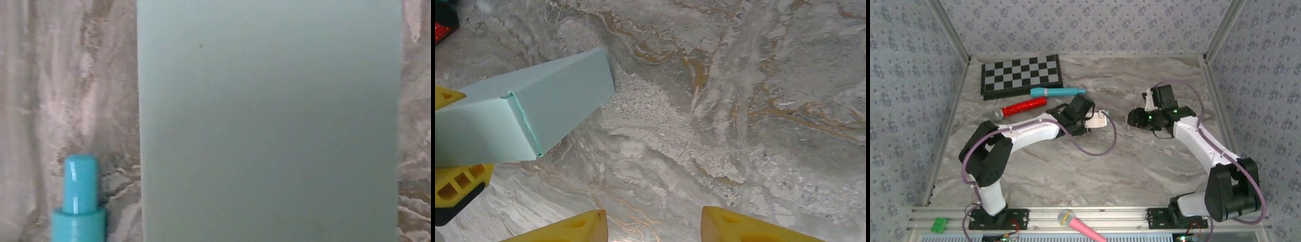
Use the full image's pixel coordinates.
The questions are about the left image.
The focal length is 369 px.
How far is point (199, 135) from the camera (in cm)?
5.9
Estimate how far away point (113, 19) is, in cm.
22.8
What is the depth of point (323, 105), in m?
0.058
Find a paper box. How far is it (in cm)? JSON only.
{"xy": [271, 149], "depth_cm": 5.9}
